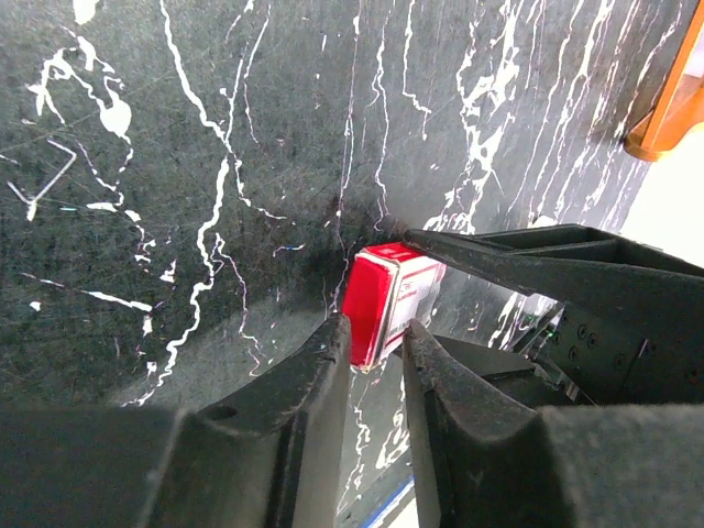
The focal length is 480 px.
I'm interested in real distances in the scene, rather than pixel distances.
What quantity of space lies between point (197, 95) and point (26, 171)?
0.120 ft

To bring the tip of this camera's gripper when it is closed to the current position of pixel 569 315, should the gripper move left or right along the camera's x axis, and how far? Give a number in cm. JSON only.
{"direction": "right", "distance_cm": 8.5}

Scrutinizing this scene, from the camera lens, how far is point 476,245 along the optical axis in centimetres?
17.6

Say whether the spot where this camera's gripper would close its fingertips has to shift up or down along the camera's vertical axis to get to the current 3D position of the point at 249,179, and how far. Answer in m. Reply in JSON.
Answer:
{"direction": "up", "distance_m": 0.042}

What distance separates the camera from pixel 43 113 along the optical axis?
0.09 m

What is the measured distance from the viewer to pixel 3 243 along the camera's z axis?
9.3cm

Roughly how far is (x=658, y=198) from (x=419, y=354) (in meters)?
0.70

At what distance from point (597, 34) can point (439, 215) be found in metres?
0.15

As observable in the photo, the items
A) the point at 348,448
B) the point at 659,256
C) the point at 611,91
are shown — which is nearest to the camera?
the point at 659,256

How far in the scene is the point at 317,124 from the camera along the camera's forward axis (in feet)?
0.45

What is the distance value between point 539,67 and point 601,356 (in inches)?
5.54

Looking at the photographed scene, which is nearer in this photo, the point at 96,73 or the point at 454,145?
the point at 96,73

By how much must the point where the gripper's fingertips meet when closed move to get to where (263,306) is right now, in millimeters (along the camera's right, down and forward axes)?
(-36, -5, 9)

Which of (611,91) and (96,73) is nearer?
(96,73)

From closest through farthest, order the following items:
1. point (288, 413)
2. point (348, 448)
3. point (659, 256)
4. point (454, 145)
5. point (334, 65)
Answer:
point (288, 413) → point (334, 65) → point (659, 256) → point (454, 145) → point (348, 448)

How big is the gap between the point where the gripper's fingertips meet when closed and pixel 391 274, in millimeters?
17

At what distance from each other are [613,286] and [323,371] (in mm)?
94

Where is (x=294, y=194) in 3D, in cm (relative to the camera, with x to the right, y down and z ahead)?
(-1.7, -2.1, 14.4)

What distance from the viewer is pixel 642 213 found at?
67.3 centimetres

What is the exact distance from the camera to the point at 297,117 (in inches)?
5.15

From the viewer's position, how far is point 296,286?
16.6cm

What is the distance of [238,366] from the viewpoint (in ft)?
0.54

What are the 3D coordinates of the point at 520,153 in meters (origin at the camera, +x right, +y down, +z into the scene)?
(0.094, -0.061, 0.258)

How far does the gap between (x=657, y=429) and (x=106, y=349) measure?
122 millimetres

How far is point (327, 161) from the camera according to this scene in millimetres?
148

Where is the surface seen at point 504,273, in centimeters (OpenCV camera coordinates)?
(5.3, 0.3, 16.0)
